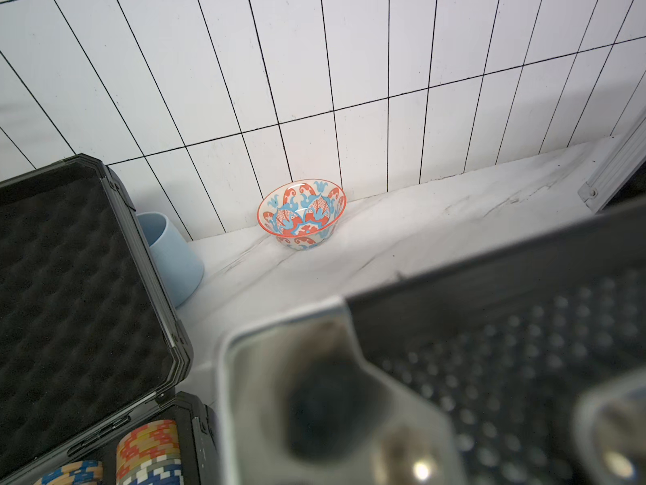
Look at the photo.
Could you figure out which of the mug at (174, 255) and the spot at (510, 175) is farther away?

the spot at (510, 175)

Tell me how far into the scene the bowl at (300, 216) sits, measured from the camera.

389 mm

For this image, is the camera closer to the spot at (531, 151) or not, when compared with the spot at (48, 116)? Answer yes or no.

no

What is the distance between the bowl at (300, 216) and the mug at (174, 255), measured point to point?

172 mm

Is the spot at (476, 72) farther from the camera than the spot at (27, 200), or is it the other way around?

the spot at (476, 72)

the depth at the spot at (405, 35)?

345 mm

